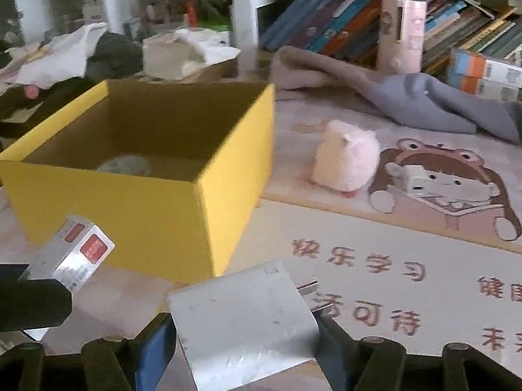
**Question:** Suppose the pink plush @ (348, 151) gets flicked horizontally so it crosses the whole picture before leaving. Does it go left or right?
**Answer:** left

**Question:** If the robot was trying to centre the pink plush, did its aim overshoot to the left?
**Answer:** yes

